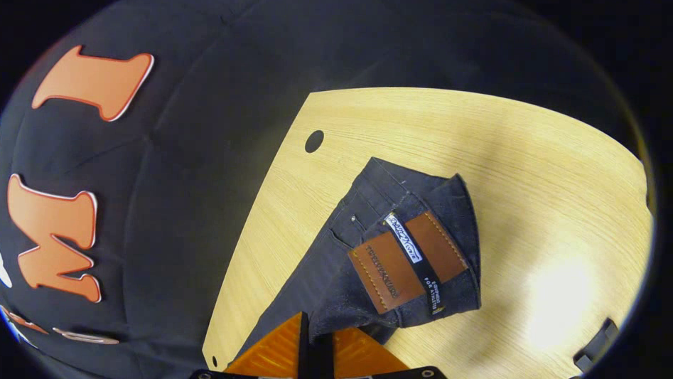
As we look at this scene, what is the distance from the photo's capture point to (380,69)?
0.531m

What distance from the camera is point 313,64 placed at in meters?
0.513

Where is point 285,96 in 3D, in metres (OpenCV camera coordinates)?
(-0.121, -0.272, 0.525)

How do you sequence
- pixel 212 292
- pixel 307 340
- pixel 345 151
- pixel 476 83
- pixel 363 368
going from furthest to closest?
pixel 212 292
pixel 476 83
pixel 345 151
pixel 307 340
pixel 363 368

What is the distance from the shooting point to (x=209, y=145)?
1.479ft

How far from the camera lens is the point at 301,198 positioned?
373mm

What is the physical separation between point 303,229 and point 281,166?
0.210 m

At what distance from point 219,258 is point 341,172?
0.486 m

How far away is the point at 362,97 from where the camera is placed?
0.356 m

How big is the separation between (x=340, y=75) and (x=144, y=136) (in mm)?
503

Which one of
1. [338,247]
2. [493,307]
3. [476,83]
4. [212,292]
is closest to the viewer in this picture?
[493,307]

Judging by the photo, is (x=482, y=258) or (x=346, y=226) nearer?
(x=482, y=258)

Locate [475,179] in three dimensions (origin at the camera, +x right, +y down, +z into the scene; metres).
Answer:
(0.129, -0.015, 0.184)

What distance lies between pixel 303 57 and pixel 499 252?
0.601 m

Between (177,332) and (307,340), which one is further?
(177,332)

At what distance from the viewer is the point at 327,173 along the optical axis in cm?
34.5

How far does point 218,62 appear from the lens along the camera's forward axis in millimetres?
385

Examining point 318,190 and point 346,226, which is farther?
point 318,190

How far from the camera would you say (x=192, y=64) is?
0.347m

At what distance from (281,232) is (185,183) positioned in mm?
276

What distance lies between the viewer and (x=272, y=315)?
0.301 metres

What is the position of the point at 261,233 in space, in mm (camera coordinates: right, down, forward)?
(-154, 102, 444)

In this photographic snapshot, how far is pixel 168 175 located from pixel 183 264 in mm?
285
